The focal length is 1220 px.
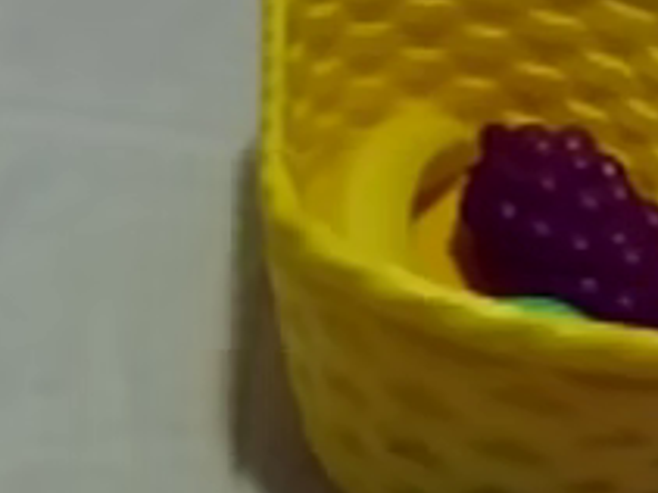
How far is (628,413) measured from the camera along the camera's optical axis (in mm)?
275

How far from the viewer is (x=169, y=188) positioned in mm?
441

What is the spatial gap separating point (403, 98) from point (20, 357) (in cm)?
17.6

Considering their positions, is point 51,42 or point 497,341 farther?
point 51,42

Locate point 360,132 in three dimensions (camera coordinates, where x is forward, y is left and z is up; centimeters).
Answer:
(44.5, -1.1, 4.2)

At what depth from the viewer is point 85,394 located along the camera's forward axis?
0.359m

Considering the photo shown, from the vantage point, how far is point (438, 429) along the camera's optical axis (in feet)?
0.946

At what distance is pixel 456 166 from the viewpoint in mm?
449

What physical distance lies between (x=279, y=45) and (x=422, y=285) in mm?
96

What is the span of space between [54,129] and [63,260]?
0.255 feet

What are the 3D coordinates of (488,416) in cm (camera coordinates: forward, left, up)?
(28.0, -3.7, -3.9)

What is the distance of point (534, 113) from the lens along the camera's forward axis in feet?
1.529

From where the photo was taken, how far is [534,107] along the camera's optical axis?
46.5 cm

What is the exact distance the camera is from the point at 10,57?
0.497 meters

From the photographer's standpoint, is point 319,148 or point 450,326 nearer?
point 450,326

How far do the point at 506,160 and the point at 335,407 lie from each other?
0.459ft

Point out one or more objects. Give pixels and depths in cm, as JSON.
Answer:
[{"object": "banana", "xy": [400, 185], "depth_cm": 42.3}]

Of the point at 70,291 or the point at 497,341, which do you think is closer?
the point at 497,341
